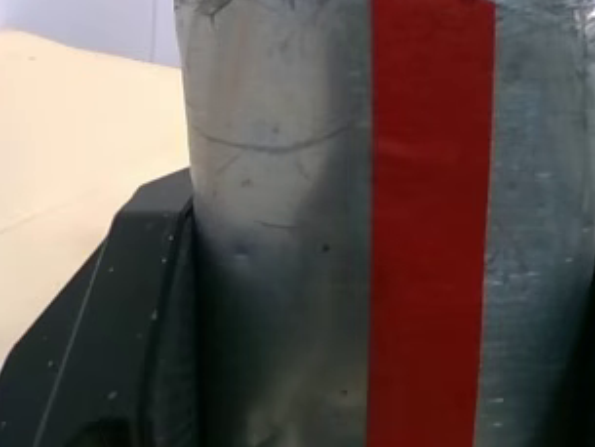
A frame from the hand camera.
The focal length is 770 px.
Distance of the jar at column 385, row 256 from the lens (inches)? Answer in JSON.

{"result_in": 2.5}

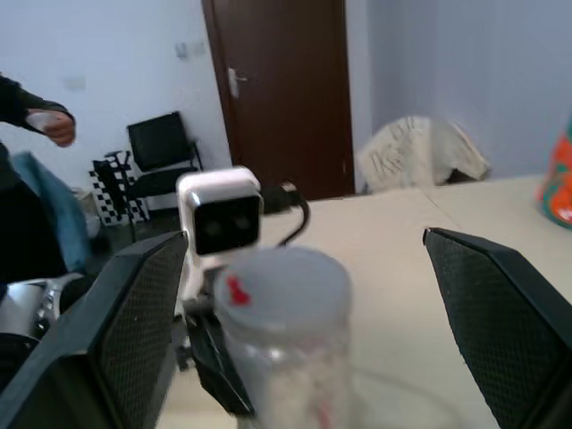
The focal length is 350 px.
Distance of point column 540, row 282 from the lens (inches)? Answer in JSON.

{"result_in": 2.6}

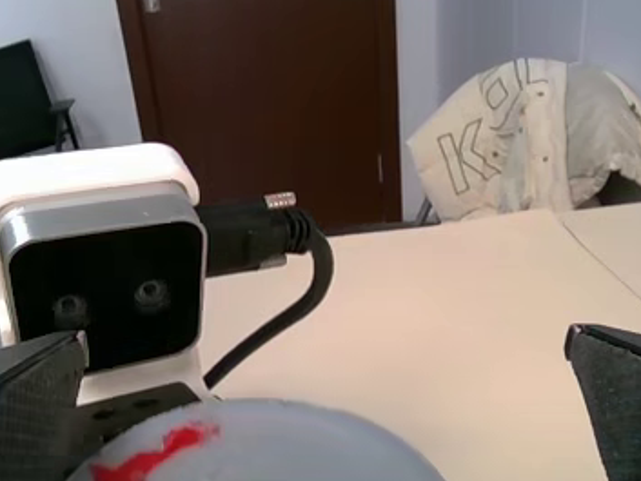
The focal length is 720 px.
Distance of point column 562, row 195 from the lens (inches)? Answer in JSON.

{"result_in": 47.8}

